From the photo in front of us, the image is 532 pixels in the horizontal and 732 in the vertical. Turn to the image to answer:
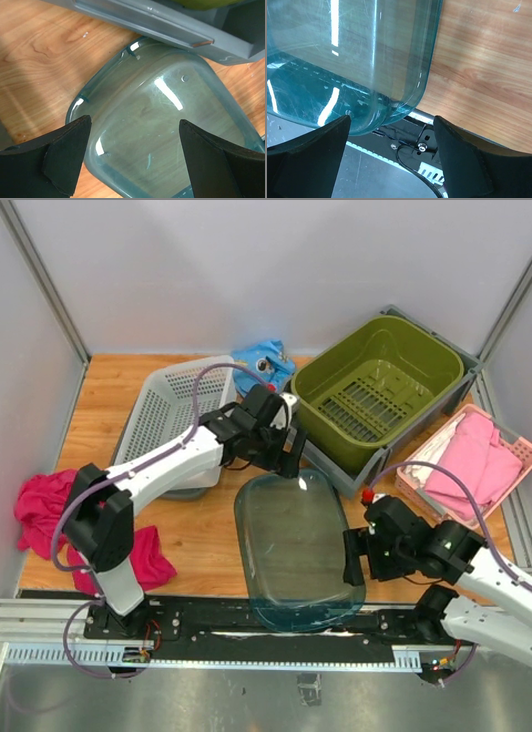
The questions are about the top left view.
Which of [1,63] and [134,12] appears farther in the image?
[1,63]

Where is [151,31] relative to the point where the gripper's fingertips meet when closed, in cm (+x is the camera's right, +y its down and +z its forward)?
(2.0, -10.1, 4.1)

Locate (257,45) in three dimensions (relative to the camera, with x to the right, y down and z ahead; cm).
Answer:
(14.2, -6.4, 18.5)

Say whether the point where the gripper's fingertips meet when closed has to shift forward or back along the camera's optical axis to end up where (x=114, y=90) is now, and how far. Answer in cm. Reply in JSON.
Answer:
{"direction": "forward", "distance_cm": 10.7}

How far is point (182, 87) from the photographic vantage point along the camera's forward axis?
11.07 inches

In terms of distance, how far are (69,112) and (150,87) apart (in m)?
0.135

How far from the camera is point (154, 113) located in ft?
0.925

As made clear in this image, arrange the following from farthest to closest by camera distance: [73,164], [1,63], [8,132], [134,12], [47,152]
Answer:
1. [8,132]
2. [1,63]
3. [134,12]
4. [73,164]
5. [47,152]

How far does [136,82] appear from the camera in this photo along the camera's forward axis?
10.26 inches

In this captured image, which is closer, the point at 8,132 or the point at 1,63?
the point at 1,63

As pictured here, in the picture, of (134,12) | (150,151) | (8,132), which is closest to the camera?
(134,12)

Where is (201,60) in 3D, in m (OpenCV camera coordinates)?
(0.114, -0.069, 0.274)

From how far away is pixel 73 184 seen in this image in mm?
112

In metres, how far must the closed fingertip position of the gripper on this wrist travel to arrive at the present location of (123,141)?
0.145

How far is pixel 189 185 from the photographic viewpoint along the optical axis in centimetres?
34.4

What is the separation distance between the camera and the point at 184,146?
0.133 m

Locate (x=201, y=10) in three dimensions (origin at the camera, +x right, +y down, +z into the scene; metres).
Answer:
(0.100, -0.136, 0.241)

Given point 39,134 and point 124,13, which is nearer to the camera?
point 124,13

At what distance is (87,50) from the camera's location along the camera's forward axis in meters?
0.233

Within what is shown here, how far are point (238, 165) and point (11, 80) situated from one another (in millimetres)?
269

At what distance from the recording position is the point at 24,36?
0.692ft

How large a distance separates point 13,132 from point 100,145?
0.429 feet

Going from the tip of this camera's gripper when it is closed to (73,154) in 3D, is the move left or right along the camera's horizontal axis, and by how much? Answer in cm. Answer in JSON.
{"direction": "left", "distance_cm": 4.1}

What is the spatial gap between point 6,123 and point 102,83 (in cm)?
15.1

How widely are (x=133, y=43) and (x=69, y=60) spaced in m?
0.096

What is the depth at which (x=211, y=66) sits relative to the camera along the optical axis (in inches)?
11.16

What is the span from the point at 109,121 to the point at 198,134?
0.608 ft
